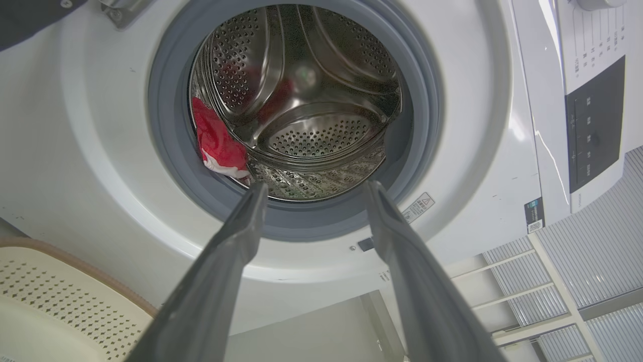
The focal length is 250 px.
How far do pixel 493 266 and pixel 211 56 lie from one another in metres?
2.33

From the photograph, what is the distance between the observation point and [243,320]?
0.49 m

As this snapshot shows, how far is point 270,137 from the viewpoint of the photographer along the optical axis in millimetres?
725

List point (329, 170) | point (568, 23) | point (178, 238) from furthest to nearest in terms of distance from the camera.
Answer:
point (329, 170) → point (178, 238) → point (568, 23)

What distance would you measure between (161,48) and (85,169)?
0.19 meters

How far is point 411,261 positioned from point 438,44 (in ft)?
0.84

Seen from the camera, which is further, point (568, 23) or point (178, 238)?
point (178, 238)

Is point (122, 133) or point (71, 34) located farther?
point (122, 133)

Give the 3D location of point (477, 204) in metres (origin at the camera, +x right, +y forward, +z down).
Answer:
(0.217, 0.335, 0.040)

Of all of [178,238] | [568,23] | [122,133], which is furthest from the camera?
[178,238]

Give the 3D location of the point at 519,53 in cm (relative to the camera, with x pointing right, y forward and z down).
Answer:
(19.7, 23.6, -12.1)

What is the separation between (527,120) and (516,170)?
6.7 centimetres

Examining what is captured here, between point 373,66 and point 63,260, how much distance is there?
2.237 ft

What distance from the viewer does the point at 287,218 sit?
15.85 inches

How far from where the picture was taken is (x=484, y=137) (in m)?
0.29

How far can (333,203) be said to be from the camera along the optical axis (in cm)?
42.6

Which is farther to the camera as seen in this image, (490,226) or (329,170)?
(329,170)

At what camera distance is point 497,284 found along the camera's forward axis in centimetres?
195.7

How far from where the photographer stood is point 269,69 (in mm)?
614

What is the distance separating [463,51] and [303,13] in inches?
16.34

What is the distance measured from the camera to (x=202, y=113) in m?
0.43

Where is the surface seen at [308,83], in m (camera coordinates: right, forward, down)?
(-0.029, 0.637, -0.237)

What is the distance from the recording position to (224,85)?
0.65 metres
